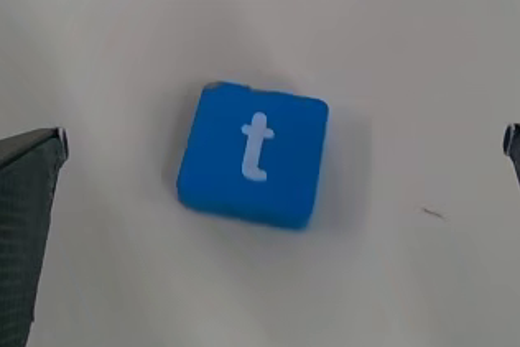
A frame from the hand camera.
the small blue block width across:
3 cm
